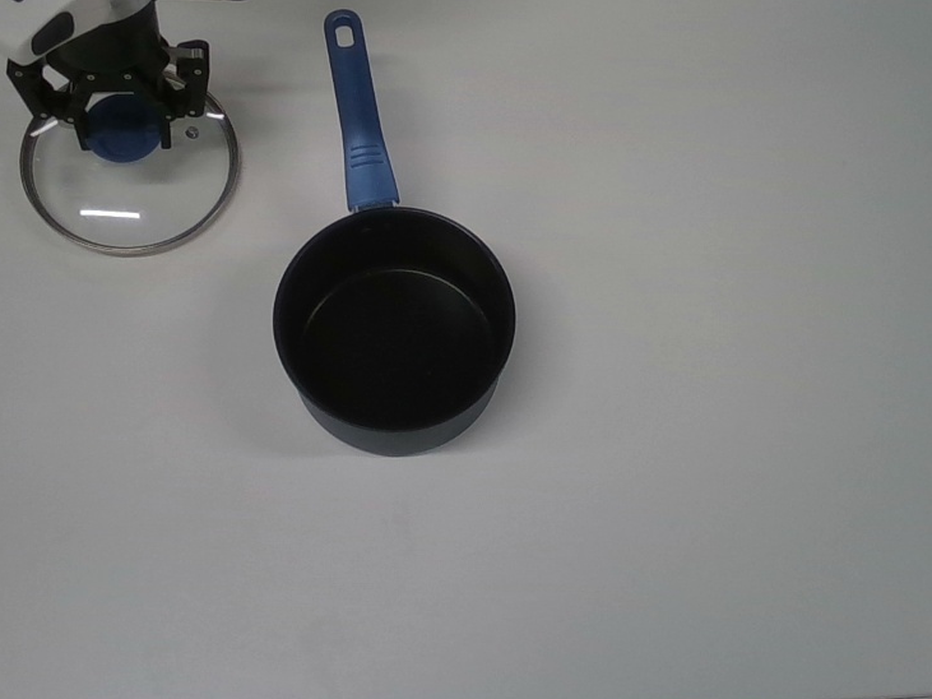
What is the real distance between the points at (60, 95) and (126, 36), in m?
0.127
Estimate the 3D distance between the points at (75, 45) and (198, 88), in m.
0.108
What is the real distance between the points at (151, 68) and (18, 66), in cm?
9.1
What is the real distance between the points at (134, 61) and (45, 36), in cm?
8.9
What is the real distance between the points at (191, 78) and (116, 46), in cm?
8.0
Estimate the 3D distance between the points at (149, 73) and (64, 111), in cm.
7.9
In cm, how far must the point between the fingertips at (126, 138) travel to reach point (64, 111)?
6.5
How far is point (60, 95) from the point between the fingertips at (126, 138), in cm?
6.7
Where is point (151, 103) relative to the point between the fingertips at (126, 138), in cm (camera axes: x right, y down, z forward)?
3.5, -2.0, -6.0
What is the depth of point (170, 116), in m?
0.870
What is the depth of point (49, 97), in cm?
85.3
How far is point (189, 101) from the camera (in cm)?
85.8
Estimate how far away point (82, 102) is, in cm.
83.8
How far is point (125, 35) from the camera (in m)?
0.760
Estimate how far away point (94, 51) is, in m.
0.763
